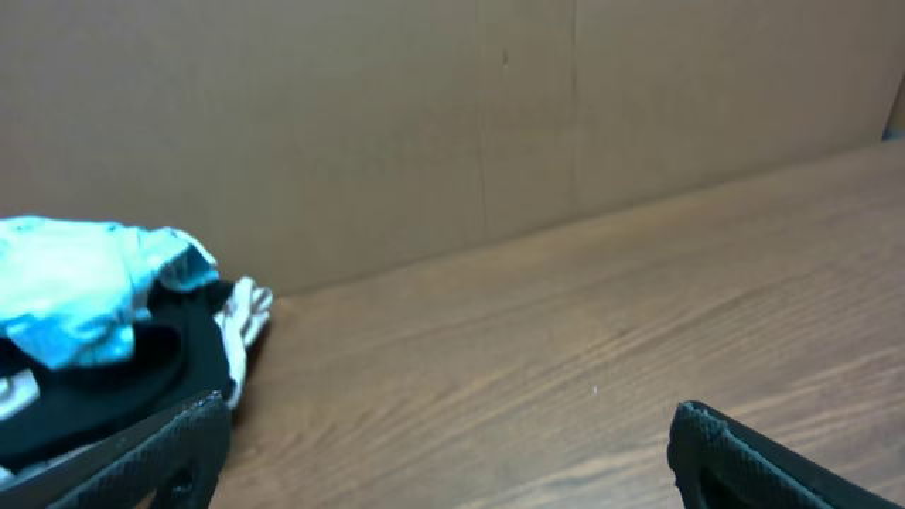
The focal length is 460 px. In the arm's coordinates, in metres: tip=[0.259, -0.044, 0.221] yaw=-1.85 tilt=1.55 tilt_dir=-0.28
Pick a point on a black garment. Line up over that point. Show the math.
Black garment: pixel (95, 400)
Where the gripper would land: below the image
Offset right in the image ≈ -0.249 m
Offset up in the image ≈ 0.149 m
Image right, in the arm's axes = (cos(yaw), sin(yaw)) = (cos(-1.85), sin(-1.85)) = (-0.276, -0.961)
Image up, in the arm's axes = (-sin(yaw), cos(yaw)) = (0.961, -0.276)
Move = offset right × image right + offset up × image up = -0.249 × (-0.276, -0.961) + 0.149 × (0.961, -0.276) = (0.212, 0.198) m
Goal = tip + move = (0.259, -0.044) + (0.212, 0.198) = (0.471, 0.154) m
Distance to move = √(0.212² + 0.198²) = 0.290 m
Lined up before moving (within 0.02 m)? 0.290 ≥ 0.02, so no
